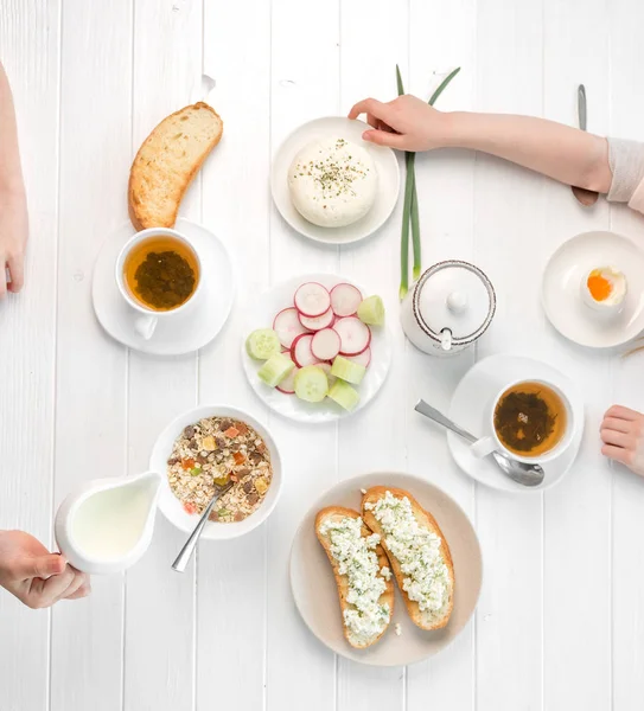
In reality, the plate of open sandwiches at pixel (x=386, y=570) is 20.1 centimetres wide.
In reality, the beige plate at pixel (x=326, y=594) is 20.3 centimetres wide.
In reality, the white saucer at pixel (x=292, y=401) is 16.0 centimetres wide.
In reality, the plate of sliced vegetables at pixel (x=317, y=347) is 15.7 centimetres wide.
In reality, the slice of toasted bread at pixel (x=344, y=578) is 5.6 centimetres wide.
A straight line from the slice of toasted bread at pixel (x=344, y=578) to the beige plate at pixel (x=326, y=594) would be 3.5 centimetres long.
